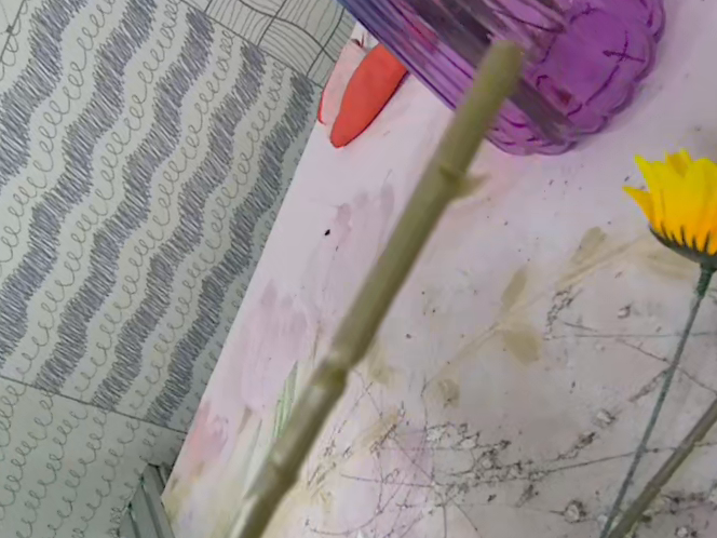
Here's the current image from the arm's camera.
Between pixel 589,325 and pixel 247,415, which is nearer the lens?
pixel 589,325
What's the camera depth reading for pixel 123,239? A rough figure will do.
65 centimeters
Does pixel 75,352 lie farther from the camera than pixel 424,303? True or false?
true
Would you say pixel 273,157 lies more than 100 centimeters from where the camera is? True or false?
false
